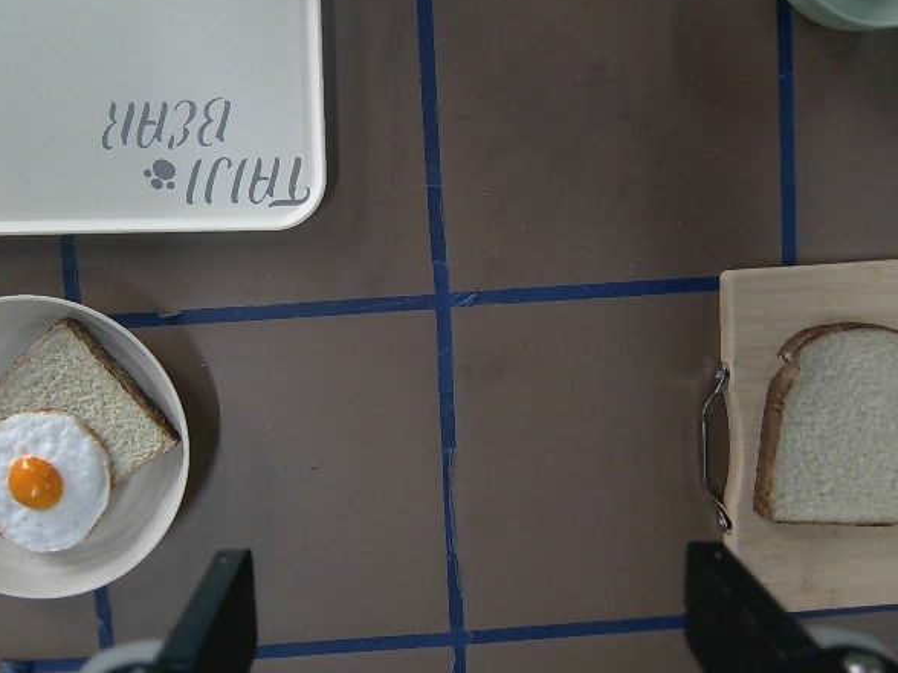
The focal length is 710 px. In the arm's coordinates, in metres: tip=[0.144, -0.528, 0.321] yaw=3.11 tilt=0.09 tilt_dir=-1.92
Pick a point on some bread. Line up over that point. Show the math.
Bread: pixel (828, 443)
Where the gripper would land: (419, 381)
Offset right in the image ≈ 0.268 m
Offset up in the image ≈ -0.046 m
Image right, in the arm's axes = (cos(yaw), sin(yaw)) = (cos(3.11), sin(3.11)) = (-1.000, 0.032)
Image up, in the arm's axes = (-sin(yaw), cos(yaw)) = (-0.032, -1.000)
Move = offset right * image right + offset up * image up = 0.268 * (-1.000, 0.032) + (-0.046) * (-0.032, -1.000) = (-0.267, 0.055) m
Goal = tip + move = (0.144, -0.528) + (-0.267, 0.055) = (-0.123, -0.473) m
Length of the move = sqrt((-0.267)^2 + 0.055^2) = 0.273 m
Lined up to begin with (within 0.02 m)? 0.273 >= 0.02, so no
